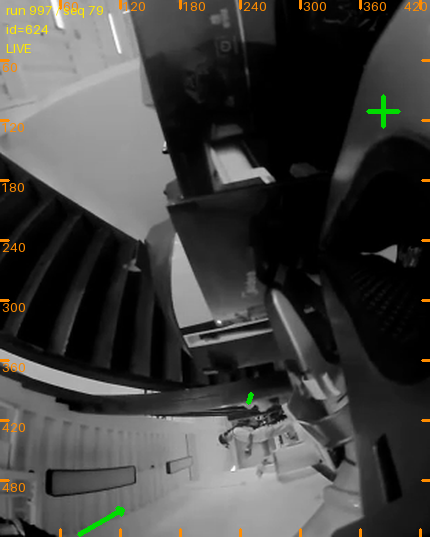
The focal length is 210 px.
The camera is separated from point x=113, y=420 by 2.1 m.
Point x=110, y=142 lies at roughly 1.4 m from the camera.
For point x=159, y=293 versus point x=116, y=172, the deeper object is point x=116, y=172.
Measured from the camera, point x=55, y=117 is 1.1 m away.
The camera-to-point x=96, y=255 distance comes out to 1.5 m.
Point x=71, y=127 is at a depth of 1.2 m.
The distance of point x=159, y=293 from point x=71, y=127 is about 1.6 m.
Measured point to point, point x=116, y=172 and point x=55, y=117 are 0.7 m apart.
